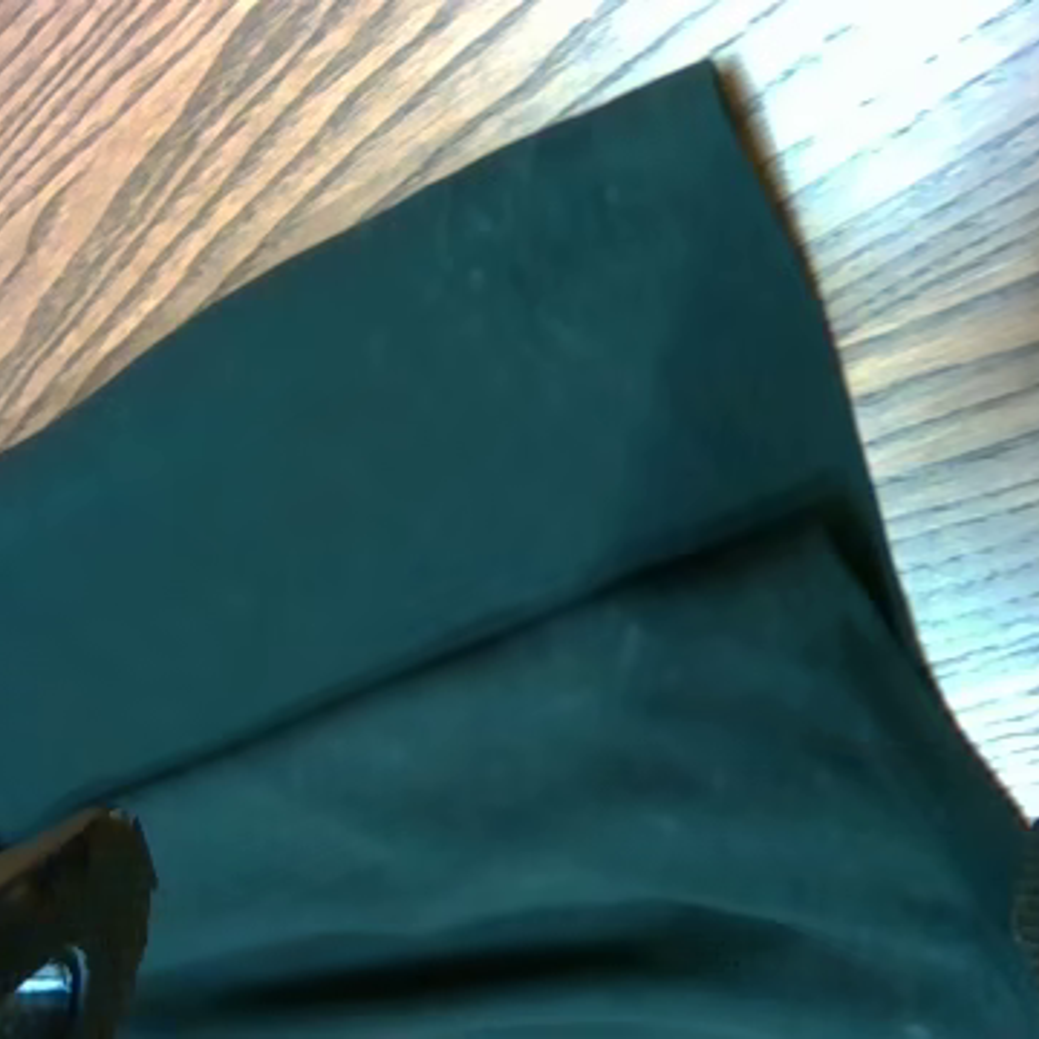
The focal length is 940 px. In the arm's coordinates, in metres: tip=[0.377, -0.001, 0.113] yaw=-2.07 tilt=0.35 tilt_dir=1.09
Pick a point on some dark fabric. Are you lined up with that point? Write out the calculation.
Dark fabric: pixel (414, 601)
Going straight down, the gripper lands at: (781, 458)
Offset right in the picture ~ -0.091 m
Offset up in the picture ~ -0.052 m
Picture right, in the arm's axes = (cos(yaw), sin(yaw)) = (cos(-2.07), sin(-2.07)) = (-0.479, -0.878)
Picture up, in the arm's axes = (-sin(yaw), cos(yaw)) = (0.878, -0.479)
Move = offset right * picture right + offset up * picture up = -0.091 * (-0.479, -0.878) + (-0.052) * (0.878, -0.479) = (-0.002, 0.105) m
Goal = tip + move = (0.377, -0.001) + (-0.002, 0.105) = (0.375, 0.104) m
Distance to move = sqrt((-0.002)**2 + 0.105**2) = 0.105 m
Lined up (within 0.02 m)? 0.105 >= 0.02, so no
